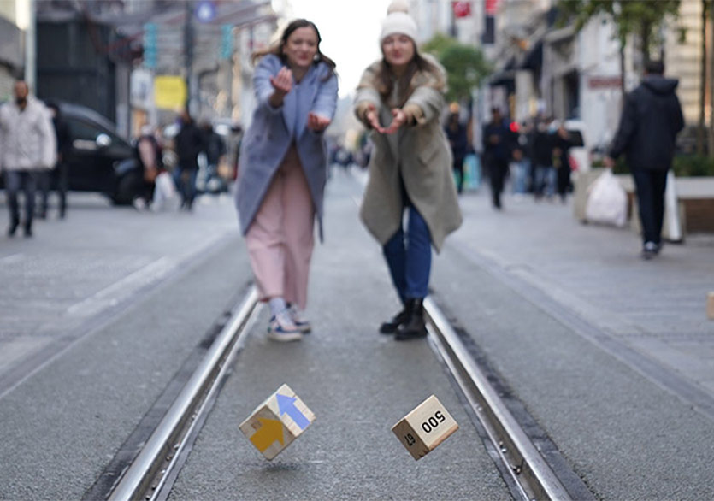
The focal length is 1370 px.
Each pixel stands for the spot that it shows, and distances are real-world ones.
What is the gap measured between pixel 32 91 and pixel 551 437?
3389 cm

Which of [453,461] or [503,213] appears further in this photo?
[503,213]

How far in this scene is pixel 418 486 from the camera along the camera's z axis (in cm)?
441

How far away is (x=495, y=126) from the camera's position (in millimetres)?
24875

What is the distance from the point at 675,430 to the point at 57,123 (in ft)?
52.6

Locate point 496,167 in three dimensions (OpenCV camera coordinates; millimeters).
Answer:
(2428, -1438, 23953)

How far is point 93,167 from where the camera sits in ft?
82.5

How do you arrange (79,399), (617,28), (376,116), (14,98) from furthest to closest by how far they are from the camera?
(617,28)
(14,98)
(376,116)
(79,399)

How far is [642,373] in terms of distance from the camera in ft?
21.5

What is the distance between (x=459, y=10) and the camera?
61.7 meters

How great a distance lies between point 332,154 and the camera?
67688 millimetres

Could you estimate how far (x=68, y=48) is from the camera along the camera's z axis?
40.1 metres

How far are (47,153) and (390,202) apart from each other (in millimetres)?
8847

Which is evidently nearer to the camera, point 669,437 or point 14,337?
point 669,437

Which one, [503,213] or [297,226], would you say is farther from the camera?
[503,213]

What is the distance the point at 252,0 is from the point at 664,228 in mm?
54474

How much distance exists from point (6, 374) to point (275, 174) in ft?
6.81

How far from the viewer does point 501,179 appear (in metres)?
23.9

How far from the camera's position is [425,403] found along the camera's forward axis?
439cm

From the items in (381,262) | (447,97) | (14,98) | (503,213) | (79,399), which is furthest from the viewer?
(447,97)

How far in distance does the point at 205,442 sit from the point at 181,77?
43.7 m

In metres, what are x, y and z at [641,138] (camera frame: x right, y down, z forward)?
(2.66, -1.04, 12.84)

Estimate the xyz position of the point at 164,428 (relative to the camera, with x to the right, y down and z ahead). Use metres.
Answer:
(-0.73, 0.67, 5.19)
